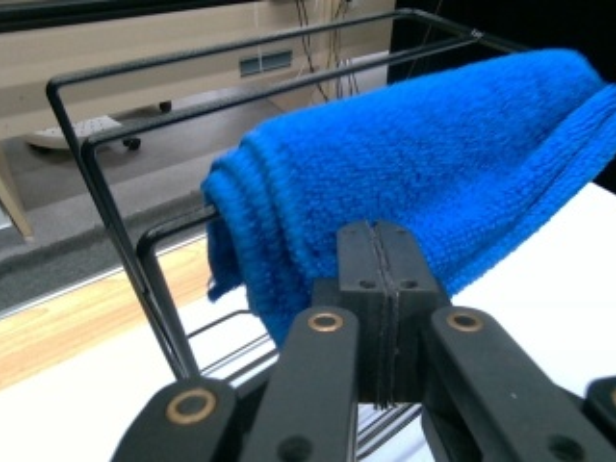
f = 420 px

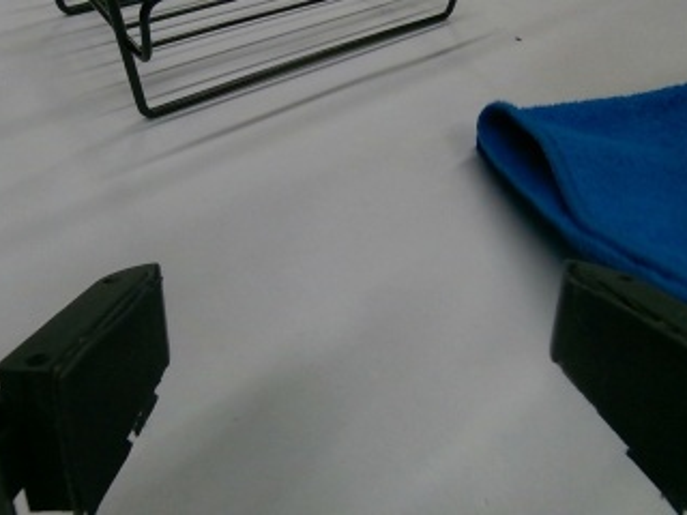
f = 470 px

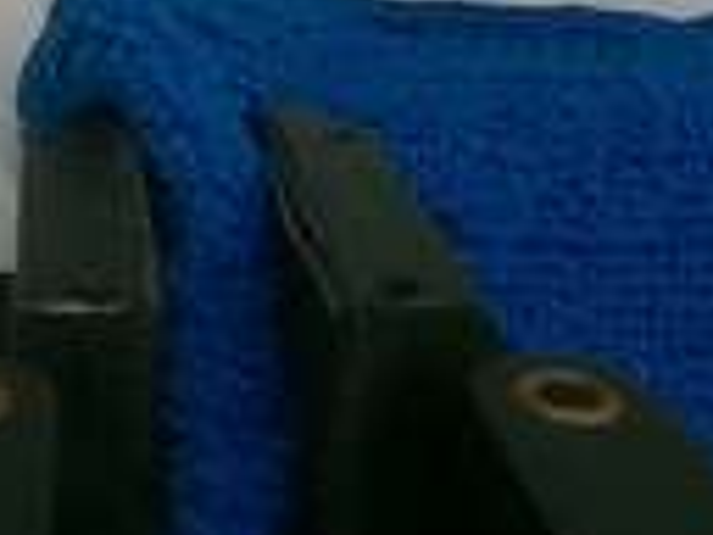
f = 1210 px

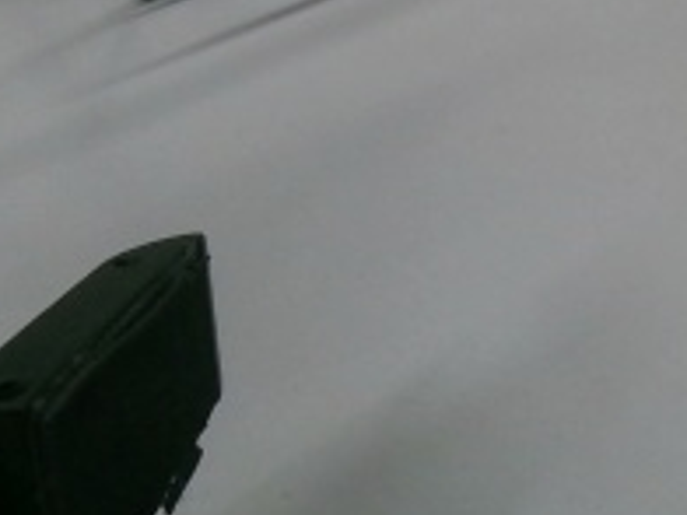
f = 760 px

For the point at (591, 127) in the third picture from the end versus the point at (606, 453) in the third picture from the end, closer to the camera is the point at (606, 453) in the third picture from the end.
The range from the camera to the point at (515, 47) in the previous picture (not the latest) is 12 centimetres.
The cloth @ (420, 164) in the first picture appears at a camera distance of 12 centimetres.
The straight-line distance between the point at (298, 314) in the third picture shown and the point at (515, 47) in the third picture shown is 4 centimetres.
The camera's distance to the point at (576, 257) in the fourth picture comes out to 16 centimetres.
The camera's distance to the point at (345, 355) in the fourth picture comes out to 15 centimetres.
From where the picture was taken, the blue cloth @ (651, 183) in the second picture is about 21 centimetres away.
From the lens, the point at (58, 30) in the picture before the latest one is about 10 centimetres away.
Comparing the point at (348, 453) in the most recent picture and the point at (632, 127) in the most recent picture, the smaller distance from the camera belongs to the point at (348, 453) in the most recent picture.
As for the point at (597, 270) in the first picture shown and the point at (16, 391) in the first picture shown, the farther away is the point at (597, 270) in the first picture shown.
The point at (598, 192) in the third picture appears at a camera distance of 11 centimetres.
